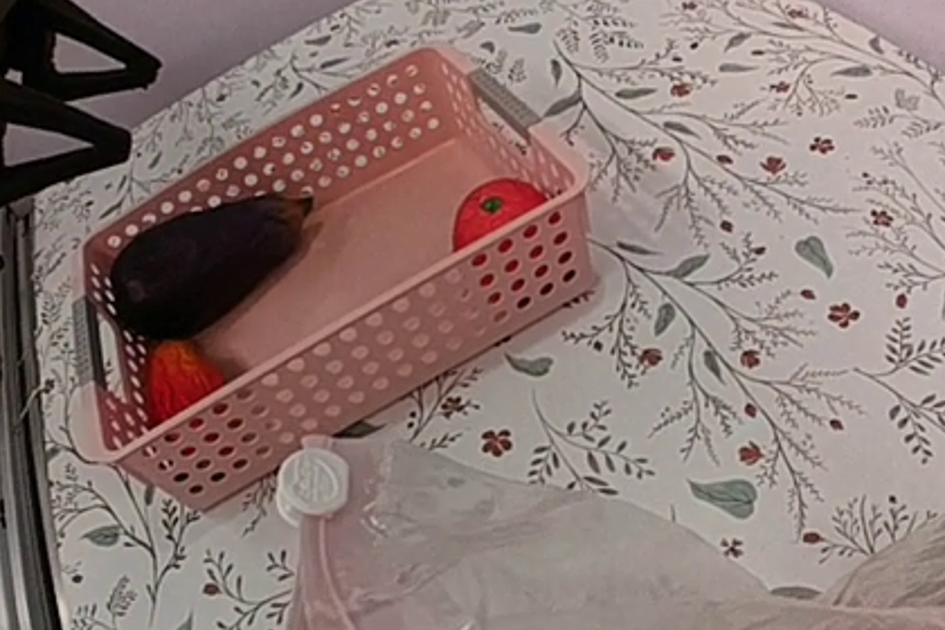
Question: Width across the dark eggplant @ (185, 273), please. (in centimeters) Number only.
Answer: 6.6

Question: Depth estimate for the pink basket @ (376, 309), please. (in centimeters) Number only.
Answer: 36.4

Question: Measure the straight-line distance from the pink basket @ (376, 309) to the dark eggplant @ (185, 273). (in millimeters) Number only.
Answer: 170

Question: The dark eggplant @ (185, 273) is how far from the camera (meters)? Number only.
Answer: 0.466

